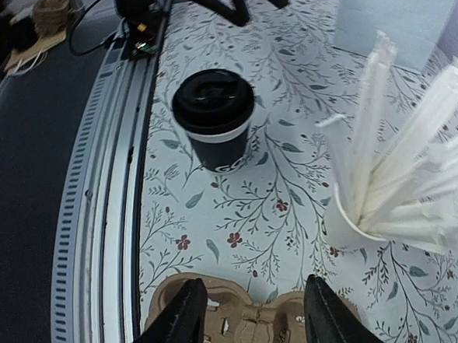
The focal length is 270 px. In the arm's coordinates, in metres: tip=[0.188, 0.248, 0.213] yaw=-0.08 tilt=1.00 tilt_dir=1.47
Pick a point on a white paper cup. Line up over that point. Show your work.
White paper cup: pixel (344, 228)
Going straight down, the gripper lands at: (250, 298)
Error right in the image ≈ 0.089 m
Error up in the image ≈ 0.057 m
Image right, in the arm's axes = (cos(yaw), sin(yaw)) = (cos(-0.08), sin(-0.08)) = (0.997, -0.080)
Image up, in the arm's axes = (-sin(yaw), cos(yaw)) = (0.080, 0.997)
Move = error right × image right + error up × image up = 0.089 × (0.997, -0.080) + 0.057 × (0.080, 0.997) = (0.093, 0.050) m
Goal = tip + move = (0.188, 0.248) + (0.093, 0.050) = (0.281, 0.298) m
Distance to move = √(0.093² + 0.050²) = 0.106 m
Lined up before moving (within 0.02 m)? 0.106 ≥ 0.02, so no
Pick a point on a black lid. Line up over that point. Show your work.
Black lid: pixel (213, 102)
Going straight down, the gripper lands at: (250, 298)
Error right in the image ≈ -0.033 m
Error up in the image ≈ 0.172 m
Image right, in the arm's axes = (cos(yaw), sin(yaw)) = (cos(-0.08), sin(-0.08)) = (0.997, -0.080)
Image up, in the arm's axes = (-sin(yaw), cos(yaw)) = (0.080, 0.997)
Move = error right × image right + error up × image up = -0.033 × (0.997, -0.080) + 0.172 × (0.080, 0.997) = (-0.019, 0.174) m
Goal = tip + move = (0.188, 0.248) + (-0.019, 0.174) = (0.169, 0.422) m
Distance to move = √((-0.019)² + 0.174²) = 0.175 m
Lined up before moving (within 0.02 m)? 0.175 ≥ 0.02, so no
